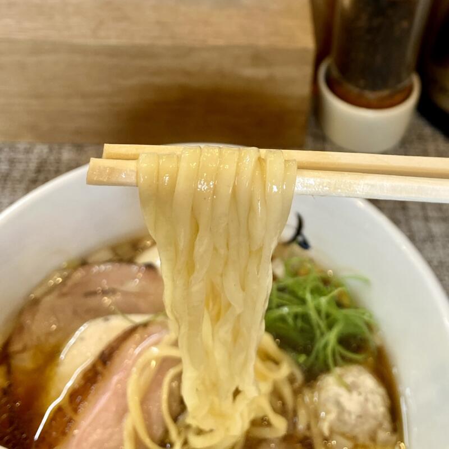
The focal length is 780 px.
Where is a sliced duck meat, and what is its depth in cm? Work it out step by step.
Pixel: (68, 318)
Edge pixels: (10, 379), (143, 266)
Span in pixels = √((143 − 10)² + (379 − 266)²) = 175 px
True span ≈ 8.3 cm
Distance from the camera = focal length × true span ÷ span in pixels = 780 × 8.3 ÷ 175 = 37.0 cm
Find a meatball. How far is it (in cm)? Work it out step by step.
Pixel: (353, 407)
Edge pixels: (324, 374), (386, 444)
Span in pixels = √((386 − 324)² + (444 − 374)²) = 94 px
True span ≈ 4.2 cm
Distance from the camera = focal length × true span ÷ span in pixels = 780 × 4.2 ÷ 94 = 34.9 cm
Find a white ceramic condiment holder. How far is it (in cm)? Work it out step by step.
Pixel: (362, 119)
Edge pixels: (319, 112), (406, 126)
Span in pixels = √((406 − 319)² + (126 − 112)²) = 88 px
True span ≈ 5.0 cm
Distance from the camera = focal length × true span ÷ span in pixels = 780 × 5.0 ÷ 88 = 44.3 cm
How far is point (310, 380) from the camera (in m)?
0.36
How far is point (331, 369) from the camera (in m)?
0.36
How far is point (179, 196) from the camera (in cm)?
27.9
